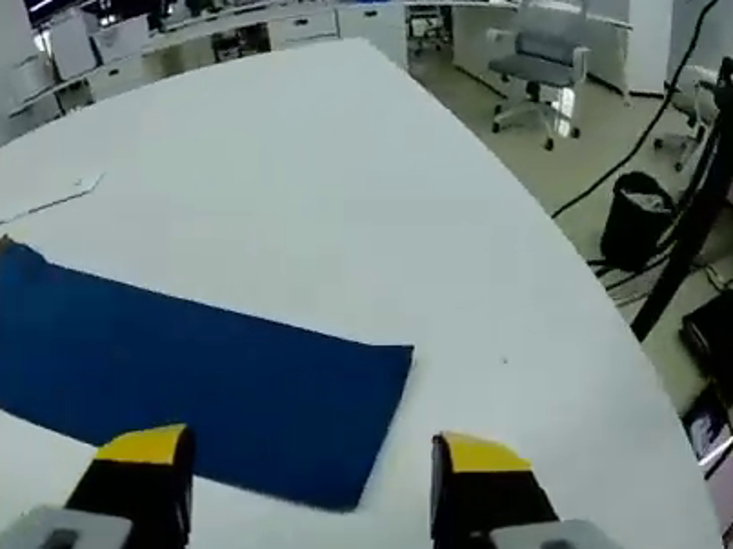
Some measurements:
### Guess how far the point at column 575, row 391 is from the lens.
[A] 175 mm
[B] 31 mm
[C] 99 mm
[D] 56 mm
A

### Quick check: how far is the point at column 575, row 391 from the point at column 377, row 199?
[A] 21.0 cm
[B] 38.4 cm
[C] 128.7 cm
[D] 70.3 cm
A

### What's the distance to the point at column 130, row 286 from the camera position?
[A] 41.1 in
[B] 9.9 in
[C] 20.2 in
B

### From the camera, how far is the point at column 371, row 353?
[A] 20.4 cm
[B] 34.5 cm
A

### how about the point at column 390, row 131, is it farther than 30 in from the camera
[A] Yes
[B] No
B

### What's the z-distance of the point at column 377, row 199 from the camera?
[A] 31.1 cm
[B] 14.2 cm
A

